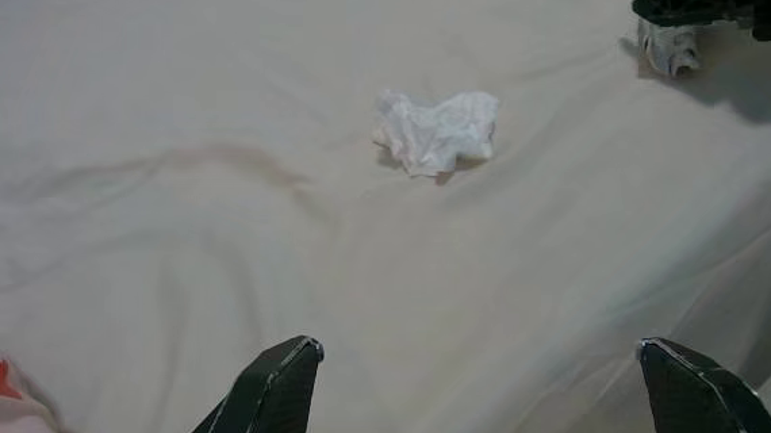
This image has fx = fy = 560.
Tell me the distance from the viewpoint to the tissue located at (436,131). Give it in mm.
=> The depth is 326 mm.
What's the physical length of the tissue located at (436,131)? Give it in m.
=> I'd say 0.072 m.
